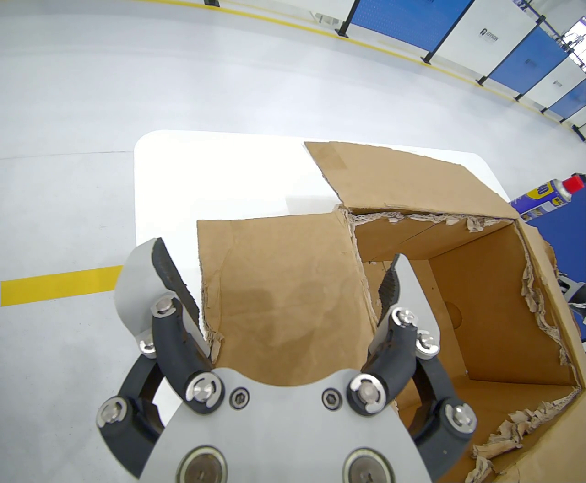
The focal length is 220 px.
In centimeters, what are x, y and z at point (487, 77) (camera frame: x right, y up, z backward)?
(319.8, 266.6, -310.0)

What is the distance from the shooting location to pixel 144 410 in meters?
0.069

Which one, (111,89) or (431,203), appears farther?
(111,89)

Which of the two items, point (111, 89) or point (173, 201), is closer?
point (173, 201)

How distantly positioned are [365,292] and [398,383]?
94 mm

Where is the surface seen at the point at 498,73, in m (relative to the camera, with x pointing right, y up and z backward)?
(3.371, 2.724, -3.053)

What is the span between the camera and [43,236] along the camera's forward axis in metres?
0.819

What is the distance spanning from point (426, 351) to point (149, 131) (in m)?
1.473

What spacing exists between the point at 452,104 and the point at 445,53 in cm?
102.0

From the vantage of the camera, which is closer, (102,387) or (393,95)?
(102,387)

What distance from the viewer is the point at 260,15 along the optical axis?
196.1 cm

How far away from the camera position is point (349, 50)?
2173 millimetres

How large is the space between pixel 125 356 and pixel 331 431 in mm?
979

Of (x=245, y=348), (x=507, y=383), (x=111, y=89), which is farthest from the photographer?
(x=111, y=89)

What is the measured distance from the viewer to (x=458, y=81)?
9.278 feet

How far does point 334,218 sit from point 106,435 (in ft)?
0.546

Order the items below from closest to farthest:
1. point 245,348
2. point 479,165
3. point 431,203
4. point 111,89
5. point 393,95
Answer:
point 245,348
point 431,203
point 479,165
point 111,89
point 393,95

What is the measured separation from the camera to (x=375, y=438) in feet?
0.165

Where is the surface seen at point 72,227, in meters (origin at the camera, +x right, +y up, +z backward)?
(-0.880, 0.078, -0.863)

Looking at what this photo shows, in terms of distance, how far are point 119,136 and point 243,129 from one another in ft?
2.179

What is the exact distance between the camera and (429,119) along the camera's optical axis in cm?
208.9

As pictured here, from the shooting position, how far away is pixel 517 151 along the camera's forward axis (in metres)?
2.535

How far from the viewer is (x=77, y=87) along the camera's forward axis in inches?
44.00
